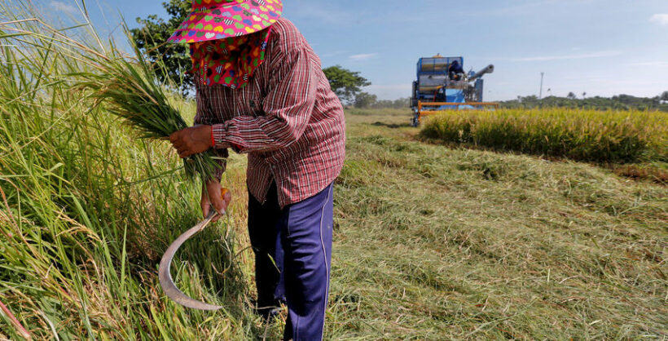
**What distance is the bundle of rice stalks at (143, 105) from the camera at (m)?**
Roughly 1.403 m from the viewpoint.

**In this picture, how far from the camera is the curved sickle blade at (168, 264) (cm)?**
126.9 cm, roughly.

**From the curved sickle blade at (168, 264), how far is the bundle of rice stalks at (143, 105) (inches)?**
Straight line: 23.3 in.

